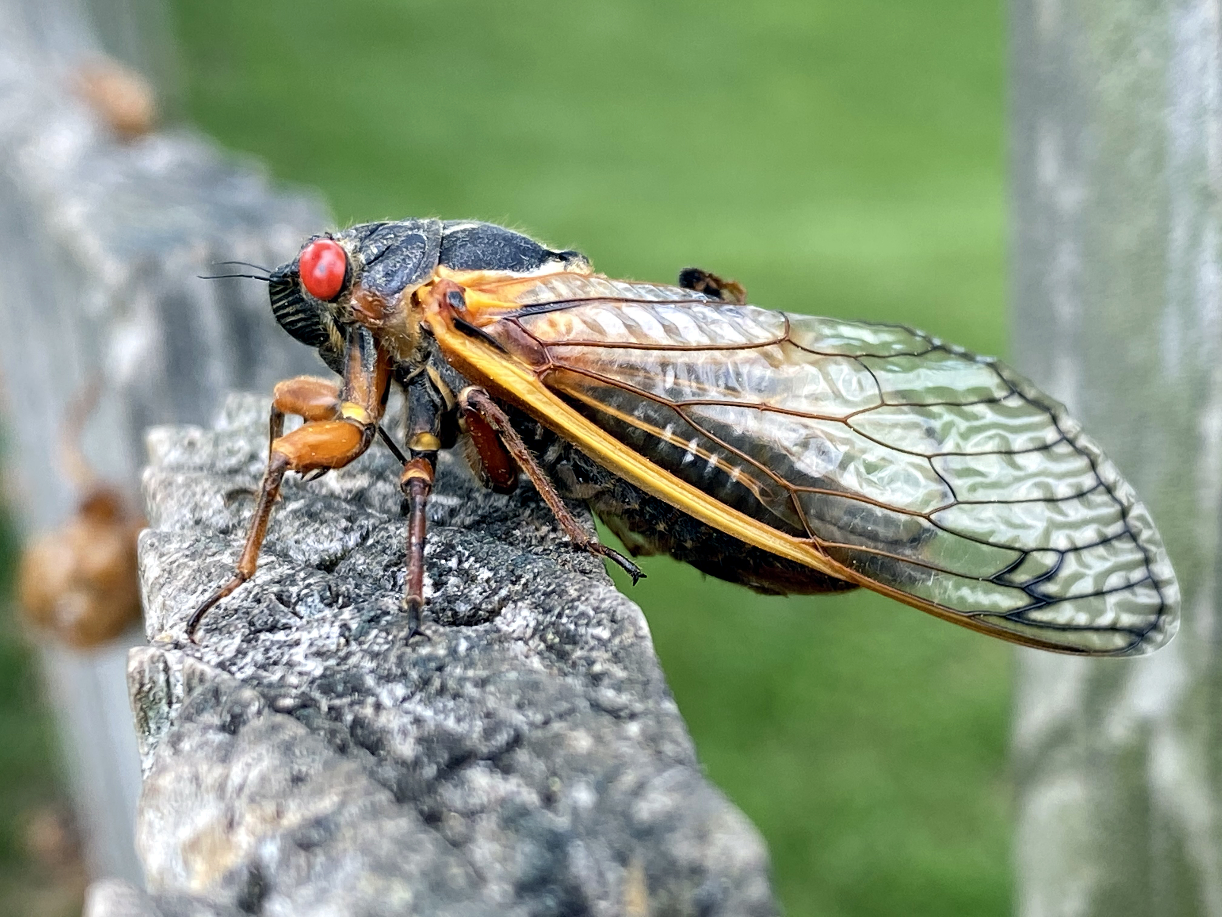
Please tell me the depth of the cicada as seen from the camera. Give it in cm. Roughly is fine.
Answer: 7
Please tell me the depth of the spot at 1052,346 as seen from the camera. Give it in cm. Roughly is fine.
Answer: 8
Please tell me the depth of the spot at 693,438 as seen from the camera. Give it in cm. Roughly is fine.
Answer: 7
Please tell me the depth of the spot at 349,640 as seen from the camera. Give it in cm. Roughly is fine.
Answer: 6
